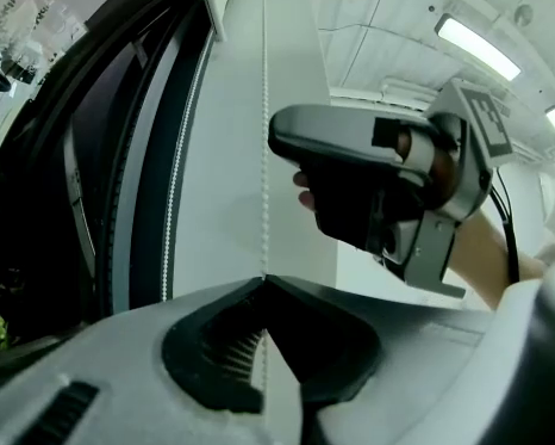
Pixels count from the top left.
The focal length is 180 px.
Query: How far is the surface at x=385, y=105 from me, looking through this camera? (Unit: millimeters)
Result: 1457 millimeters, roughly.
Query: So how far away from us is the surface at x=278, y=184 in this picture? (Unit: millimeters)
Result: The depth is 242 millimeters.
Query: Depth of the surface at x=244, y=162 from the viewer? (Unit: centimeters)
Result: Depth: 24.1 centimeters.
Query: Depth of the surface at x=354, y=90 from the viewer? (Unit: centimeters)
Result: Estimated at 133.9 centimeters.
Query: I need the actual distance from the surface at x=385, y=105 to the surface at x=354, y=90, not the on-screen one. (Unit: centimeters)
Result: Just about 40.1 centimeters.
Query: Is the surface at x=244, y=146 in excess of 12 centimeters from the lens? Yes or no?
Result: Yes
